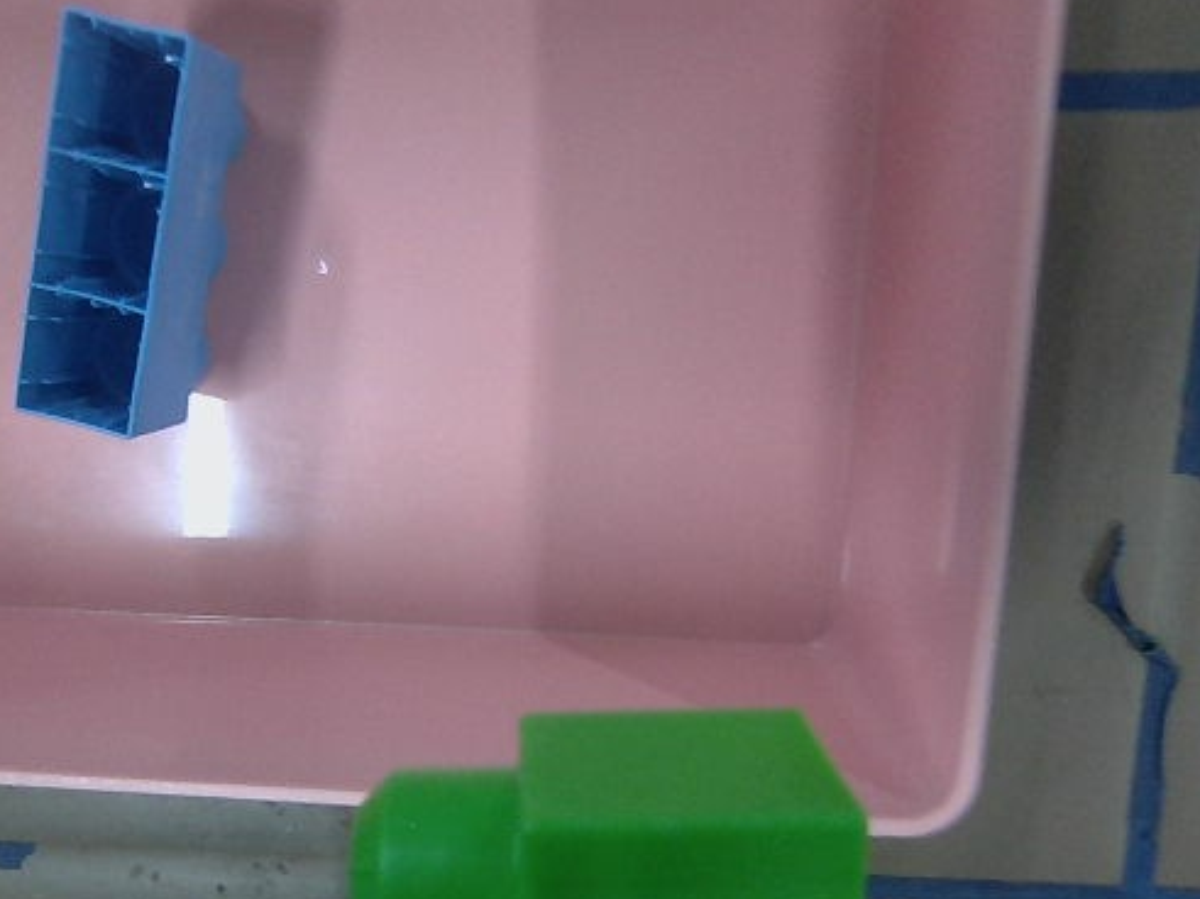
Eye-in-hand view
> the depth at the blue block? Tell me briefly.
Looks like 11.5 in.
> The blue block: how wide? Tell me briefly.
Around 1.9 in across.
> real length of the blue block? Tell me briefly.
Roughly 3.8 in.
